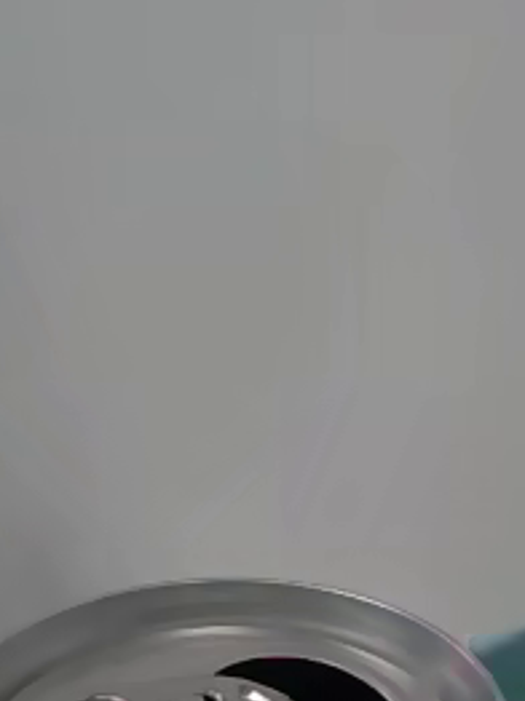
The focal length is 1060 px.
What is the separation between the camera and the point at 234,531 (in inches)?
29.89

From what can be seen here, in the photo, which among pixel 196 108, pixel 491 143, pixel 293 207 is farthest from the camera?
pixel 196 108

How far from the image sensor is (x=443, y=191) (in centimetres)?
53.6

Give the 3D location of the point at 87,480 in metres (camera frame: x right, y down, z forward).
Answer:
(-0.160, 0.119, 0.956)

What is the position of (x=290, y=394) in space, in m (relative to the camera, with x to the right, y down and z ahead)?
(0.017, 0.030, 0.671)

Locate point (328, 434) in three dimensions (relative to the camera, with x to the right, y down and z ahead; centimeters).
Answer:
(4.0, 5.3, 64.9)

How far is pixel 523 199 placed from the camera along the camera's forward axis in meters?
0.499

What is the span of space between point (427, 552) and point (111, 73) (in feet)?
1.337

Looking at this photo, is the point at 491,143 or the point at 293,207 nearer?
the point at 491,143

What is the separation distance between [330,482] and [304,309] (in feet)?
0.353

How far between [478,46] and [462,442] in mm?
188

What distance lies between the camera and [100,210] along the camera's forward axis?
0.828 metres

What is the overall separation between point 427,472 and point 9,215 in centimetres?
53.5

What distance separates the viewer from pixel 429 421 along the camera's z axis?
572 millimetres

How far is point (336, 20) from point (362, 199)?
90 millimetres

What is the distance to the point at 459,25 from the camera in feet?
1.684

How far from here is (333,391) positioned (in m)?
0.636

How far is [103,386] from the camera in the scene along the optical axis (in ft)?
2.913

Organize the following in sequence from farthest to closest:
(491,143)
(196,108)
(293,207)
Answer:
1. (196,108)
2. (293,207)
3. (491,143)

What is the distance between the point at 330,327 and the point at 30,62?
1.301 ft

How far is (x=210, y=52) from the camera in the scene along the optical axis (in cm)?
67.5
